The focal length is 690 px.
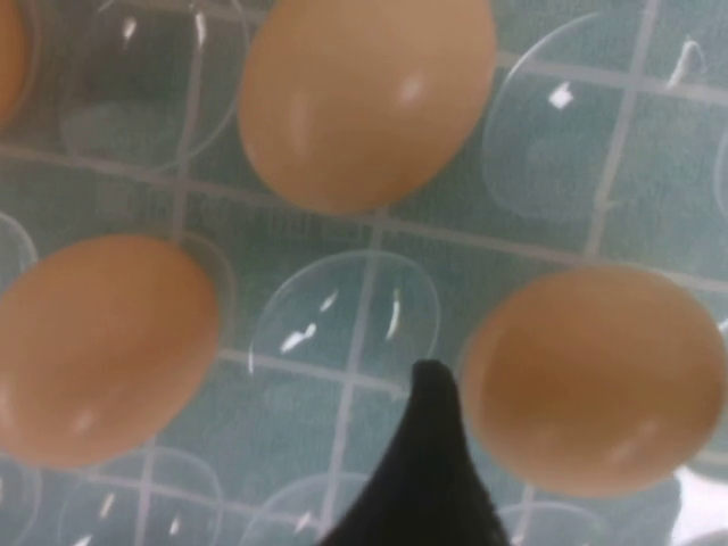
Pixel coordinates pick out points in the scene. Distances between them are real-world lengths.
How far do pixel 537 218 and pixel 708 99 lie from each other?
0.042 meters

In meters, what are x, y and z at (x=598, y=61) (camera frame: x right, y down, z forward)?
(0.051, -0.046, 0.145)

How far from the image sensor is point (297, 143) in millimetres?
123

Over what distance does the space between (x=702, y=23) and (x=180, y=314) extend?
0.404 ft

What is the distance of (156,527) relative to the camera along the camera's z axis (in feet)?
0.596

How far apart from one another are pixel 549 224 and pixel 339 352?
0.187ft

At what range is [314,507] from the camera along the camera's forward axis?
0.176 meters

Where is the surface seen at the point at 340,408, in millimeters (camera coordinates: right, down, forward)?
(-3, 32, 169)

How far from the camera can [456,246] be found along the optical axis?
0.515 feet

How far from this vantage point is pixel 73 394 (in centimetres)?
13.0

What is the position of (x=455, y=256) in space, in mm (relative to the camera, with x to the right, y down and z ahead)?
(23, -6, 157)

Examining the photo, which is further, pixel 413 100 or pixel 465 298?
pixel 465 298

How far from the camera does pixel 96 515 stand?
0.182 metres

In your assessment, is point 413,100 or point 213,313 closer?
point 413,100

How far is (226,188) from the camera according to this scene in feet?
0.527

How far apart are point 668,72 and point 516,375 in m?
0.072

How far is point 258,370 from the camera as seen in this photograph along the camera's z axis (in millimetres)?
170

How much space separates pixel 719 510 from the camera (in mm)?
167

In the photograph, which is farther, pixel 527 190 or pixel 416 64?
pixel 527 190

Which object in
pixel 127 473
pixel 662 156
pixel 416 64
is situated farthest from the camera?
pixel 127 473

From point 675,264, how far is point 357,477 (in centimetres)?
9.0

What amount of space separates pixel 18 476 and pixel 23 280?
2.77 inches

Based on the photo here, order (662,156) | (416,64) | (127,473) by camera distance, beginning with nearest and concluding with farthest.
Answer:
(416,64)
(662,156)
(127,473)
